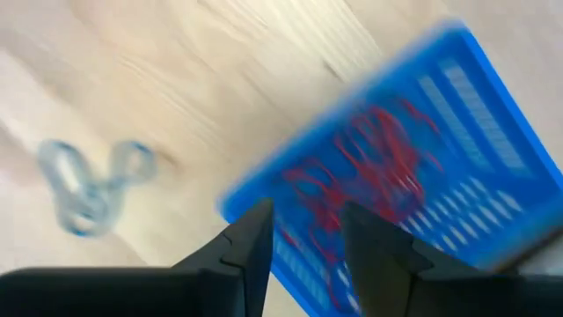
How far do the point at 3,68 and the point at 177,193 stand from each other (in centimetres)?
14.6

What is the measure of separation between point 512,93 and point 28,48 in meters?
0.333

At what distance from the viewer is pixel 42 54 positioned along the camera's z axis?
193 millimetres

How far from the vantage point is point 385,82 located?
7.51 inches

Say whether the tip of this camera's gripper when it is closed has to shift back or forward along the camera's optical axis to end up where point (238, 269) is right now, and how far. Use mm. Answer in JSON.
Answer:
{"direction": "back", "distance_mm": 52}

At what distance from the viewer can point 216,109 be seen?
7.83 inches

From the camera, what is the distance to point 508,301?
38 mm

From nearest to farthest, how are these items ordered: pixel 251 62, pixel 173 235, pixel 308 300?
pixel 308 300 < pixel 251 62 < pixel 173 235

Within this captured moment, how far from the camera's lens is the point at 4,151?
8.10 inches

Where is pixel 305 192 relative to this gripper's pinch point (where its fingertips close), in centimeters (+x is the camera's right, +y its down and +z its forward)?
(0.6, 0.5, 9.6)

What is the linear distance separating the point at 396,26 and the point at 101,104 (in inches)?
8.23

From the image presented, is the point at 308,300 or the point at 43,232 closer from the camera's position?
the point at 308,300

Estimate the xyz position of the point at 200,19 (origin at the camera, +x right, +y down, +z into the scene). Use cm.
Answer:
(-5.5, -9.3, 18.8)

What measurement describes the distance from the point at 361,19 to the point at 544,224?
191mm

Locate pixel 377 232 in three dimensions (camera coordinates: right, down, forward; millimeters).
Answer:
(26, 20, 77)

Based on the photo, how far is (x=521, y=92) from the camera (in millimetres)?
194

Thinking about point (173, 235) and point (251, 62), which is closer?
point (251, 62)

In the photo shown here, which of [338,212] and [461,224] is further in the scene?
[338,212]

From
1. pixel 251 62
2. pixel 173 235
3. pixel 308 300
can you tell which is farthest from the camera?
pixel 173 235

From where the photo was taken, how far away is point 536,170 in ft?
0.492

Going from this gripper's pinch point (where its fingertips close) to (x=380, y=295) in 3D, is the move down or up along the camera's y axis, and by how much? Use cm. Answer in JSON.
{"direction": "down", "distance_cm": 1.7}

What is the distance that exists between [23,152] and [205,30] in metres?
0.161

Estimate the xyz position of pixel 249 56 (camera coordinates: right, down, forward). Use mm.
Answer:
(-23, -69, 192)

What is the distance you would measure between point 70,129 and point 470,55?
0.253m

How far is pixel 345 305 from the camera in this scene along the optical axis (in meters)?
0.178

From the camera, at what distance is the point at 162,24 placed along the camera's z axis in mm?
189

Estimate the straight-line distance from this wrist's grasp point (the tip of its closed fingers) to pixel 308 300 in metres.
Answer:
0.080
